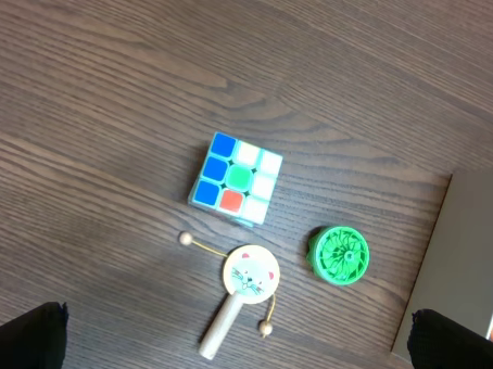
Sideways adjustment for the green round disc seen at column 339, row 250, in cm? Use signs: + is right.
8.6
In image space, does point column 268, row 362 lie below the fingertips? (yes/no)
yes
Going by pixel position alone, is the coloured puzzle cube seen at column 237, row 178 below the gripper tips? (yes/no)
no
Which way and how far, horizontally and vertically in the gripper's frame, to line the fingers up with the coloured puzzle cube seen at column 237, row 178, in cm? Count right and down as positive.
-0.2, 3.2
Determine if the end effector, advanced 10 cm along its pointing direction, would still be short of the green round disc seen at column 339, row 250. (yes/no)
yes
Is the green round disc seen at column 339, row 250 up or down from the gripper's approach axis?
down
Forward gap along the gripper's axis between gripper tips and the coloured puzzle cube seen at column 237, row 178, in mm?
171
